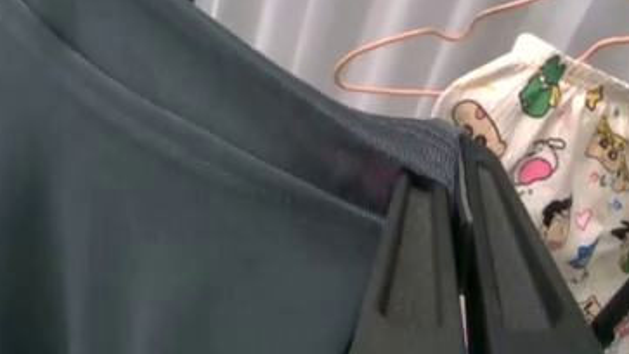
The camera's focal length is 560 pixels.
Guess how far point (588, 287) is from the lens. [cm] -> 56.0
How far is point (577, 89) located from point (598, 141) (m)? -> 0.057
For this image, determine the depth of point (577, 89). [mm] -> 429
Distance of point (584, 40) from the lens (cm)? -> 104.0
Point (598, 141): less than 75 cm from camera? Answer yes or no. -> Yes.
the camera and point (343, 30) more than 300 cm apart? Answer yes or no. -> No.
